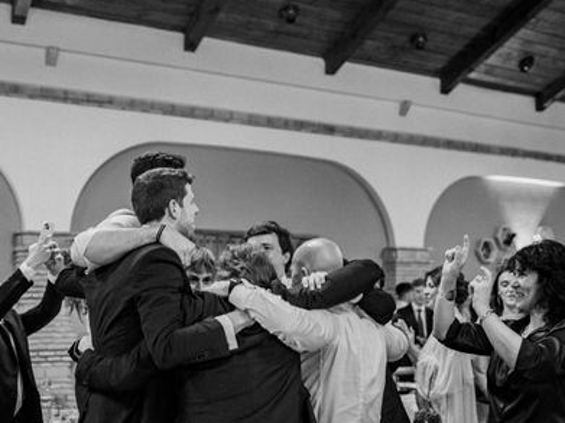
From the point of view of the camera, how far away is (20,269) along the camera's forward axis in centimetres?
249

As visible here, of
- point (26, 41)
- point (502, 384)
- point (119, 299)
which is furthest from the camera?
point (26, 41)

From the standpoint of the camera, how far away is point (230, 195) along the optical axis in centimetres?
771

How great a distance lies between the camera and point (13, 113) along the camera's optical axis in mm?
6200

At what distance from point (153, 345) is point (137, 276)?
19cm

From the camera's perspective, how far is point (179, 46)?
7096 millimetres

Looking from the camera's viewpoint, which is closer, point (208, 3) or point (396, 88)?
point (208, 3)

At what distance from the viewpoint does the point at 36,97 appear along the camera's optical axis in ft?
20.7

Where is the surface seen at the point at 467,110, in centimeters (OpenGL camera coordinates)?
(234, 128, -899)

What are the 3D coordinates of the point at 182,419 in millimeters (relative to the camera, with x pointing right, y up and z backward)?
(-248, -519, -1654)

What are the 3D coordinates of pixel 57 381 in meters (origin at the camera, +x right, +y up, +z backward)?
(-2.04, -1.55, -5.93)

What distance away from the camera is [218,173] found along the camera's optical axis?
301 inches

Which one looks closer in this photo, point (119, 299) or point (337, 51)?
point (119, 299)

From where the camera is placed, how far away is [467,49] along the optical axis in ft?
27.2

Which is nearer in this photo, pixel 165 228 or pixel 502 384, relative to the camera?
pixel 165 228

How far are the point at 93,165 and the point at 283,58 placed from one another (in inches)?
99.9

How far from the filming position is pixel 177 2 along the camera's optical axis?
669 centimetres

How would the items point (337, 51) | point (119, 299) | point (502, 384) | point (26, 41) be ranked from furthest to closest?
point (337, 51), point (26, 41), point (502, 384), point (119, 299)

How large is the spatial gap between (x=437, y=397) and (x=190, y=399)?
2004 millimetres

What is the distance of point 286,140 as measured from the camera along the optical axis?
7.66 meters

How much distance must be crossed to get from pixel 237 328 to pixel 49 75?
5.43 meters

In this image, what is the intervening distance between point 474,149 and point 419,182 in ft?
3.24

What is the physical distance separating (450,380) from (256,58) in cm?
502
